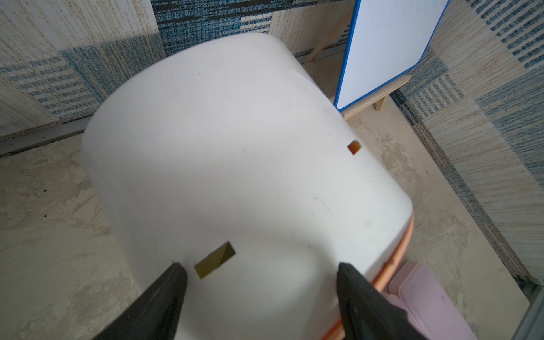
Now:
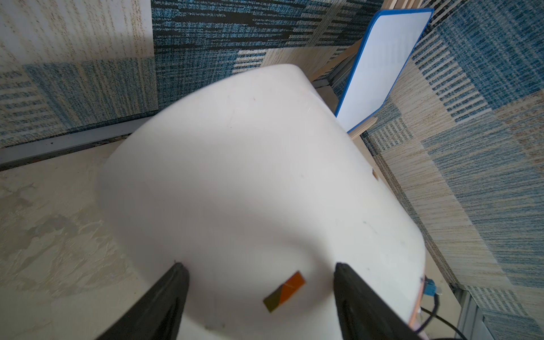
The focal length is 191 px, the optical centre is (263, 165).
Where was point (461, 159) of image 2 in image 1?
[535, 117]
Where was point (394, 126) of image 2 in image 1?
[439, 85]
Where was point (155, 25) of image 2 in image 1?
[153, 1]
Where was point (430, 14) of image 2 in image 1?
out of view
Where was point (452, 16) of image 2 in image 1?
out of view
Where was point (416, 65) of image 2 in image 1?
[468, 2]
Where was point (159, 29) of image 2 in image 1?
[157, 4]
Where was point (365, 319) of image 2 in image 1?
on the gripper
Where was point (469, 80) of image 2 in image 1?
out of view
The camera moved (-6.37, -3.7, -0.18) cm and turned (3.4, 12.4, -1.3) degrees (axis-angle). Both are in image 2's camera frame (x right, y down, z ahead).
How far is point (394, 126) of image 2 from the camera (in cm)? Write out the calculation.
Same point in image 1: (439, 85)
Lens distortion: small
With the camera's turn undone = (439, 85) rotated by (-3.4, -12.4, 1.3) degrees = (373, 112)
Disparity in x = 373 - 394 = -21 px
Pixels from centre = 373 - 263 = 110 px
Depth = (focal length * move right - pixels from centre * move ahead) / disparity = (191 * (-6.37) - 110 * (-0.18)) / (-21) = (-1216.67 - (-19.8)) / (-21) = -1196.87 / (-21) = 57.0 cm
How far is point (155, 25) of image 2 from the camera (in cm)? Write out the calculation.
Same point in image 1: (153, 1)
Lens distortion: small, but non-square pixels can throw off triangulation
Depth ≈ 23.1 cm
